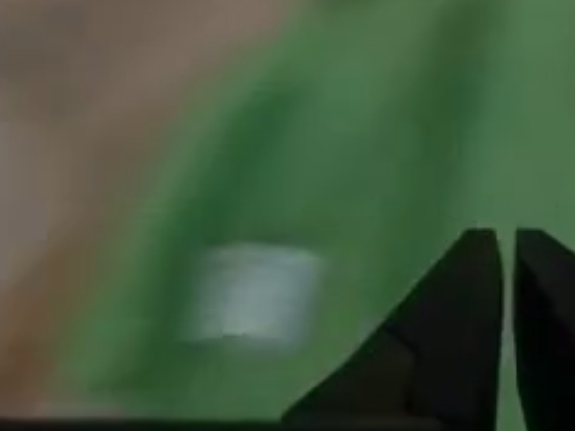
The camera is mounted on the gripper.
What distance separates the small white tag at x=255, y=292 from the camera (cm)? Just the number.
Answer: 19.9
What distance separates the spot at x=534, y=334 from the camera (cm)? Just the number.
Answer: 8.8
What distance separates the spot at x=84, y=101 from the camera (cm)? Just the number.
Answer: 18.8
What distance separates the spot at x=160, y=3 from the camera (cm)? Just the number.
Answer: 19.0
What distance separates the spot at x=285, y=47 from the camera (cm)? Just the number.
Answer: 19.7
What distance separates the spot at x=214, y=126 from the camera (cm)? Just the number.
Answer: 19.5
